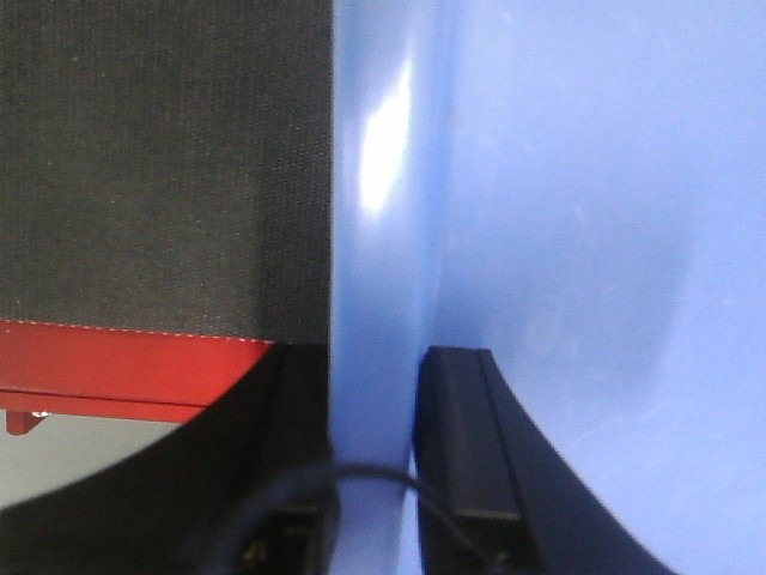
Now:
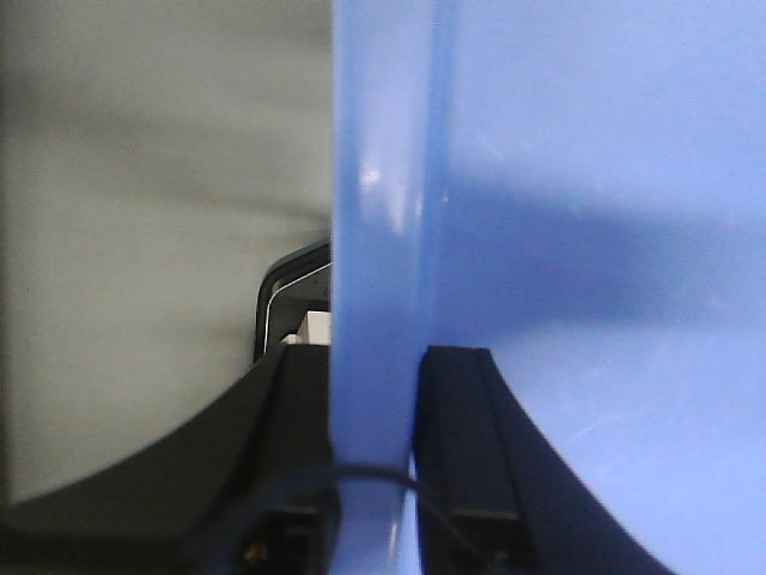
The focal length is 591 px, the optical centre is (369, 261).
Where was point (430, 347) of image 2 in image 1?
[430, 348]
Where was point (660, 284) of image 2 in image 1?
[661, 287]
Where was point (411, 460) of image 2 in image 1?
[411, 459]
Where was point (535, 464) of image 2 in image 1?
on the gripper
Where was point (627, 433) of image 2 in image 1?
[634, 439]
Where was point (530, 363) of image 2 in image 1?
[533, 368]
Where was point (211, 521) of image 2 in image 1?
on the gripper
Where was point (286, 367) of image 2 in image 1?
on the gripper
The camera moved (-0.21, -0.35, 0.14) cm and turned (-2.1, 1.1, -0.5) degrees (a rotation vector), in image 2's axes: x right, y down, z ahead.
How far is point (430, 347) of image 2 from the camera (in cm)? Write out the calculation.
Match in image 1: (430, 348)
Lens distortion: small
With the camera's turn undone = (430, 348) rotated by (2.1, -1.1, 0.5) degrees = (418, 326)
Disparity in y = 326 - 347 = -21 px
Pixels from centre = 326 - 261 = 65 px
Depth = (focal length × move down - pixels from centre × move ahead) / disparity = (591 × (-0.35) - 65 × 0.14) / (-21) = (-206.85 - 9.1) / (-21) = -215.95 / (-21) = 10.3 cm
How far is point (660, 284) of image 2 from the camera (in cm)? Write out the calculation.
Match in image 1: (661, 287)
Lens distortion: small
With the camera's turn undone = (661, 287) rotated by (2.1, -1.1, 0.5) degrees = (647, 268)
Disparity in y = 268 - 284 = -16 px
Pixels from centre = 268 - 261 = 7 px
Depth = (focal length × move down - pixels from centre × move ahead) / disparity = (591 × (-0.35) - 7 × 0.14) / (-16) = (-206.85 - 0.98) / (-16) = -207.83 / (-16) = 13.0 cm
